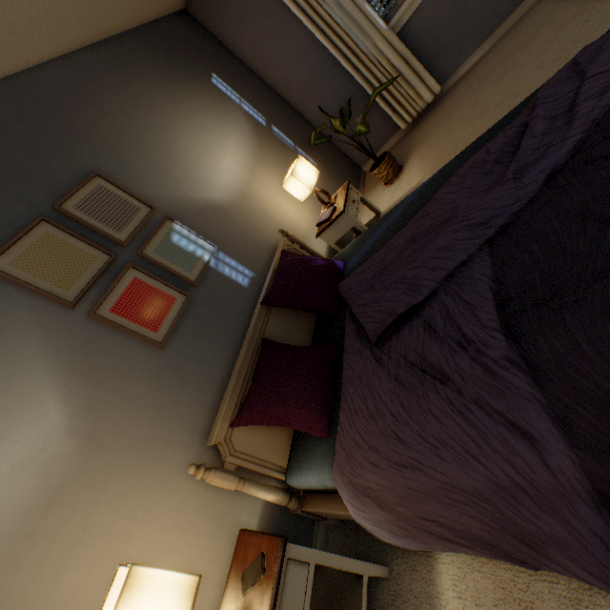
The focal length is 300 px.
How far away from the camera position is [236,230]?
2.14 m

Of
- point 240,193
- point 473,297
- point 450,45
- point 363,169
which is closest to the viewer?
point 473,297

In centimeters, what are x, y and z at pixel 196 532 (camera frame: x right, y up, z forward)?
(-45, -94, 127)

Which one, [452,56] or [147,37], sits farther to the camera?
[452,56]

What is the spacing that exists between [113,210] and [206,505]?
1549 millimetres

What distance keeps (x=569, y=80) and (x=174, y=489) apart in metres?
2.23

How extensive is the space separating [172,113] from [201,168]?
50 cm

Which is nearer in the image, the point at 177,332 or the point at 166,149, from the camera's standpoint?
the point at 177,332

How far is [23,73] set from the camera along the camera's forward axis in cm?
169

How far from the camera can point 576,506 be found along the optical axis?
0.65 metres

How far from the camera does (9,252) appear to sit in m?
1.29

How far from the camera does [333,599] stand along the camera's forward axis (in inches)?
47.9

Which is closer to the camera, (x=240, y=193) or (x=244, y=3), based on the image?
(x=240, y=193)

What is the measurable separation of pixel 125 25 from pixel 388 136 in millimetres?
2660

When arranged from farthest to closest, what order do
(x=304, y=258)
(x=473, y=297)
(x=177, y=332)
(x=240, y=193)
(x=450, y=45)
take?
(x=450, y=45)
(x=240, y=193)
(x=304, y=258)
(x=177, y=332)
(x=473, y=297)

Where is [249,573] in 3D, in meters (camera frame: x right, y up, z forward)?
(-0.20, -0.95, 1.08)

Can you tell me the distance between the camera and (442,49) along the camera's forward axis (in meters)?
2.90

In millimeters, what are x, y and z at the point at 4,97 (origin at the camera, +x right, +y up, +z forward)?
(-1552, 1070, 1574)

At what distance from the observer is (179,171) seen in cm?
207

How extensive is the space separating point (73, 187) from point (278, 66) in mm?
2699

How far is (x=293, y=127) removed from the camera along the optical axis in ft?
10.8

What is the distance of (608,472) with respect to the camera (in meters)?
0.60

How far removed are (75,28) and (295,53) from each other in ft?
6.63
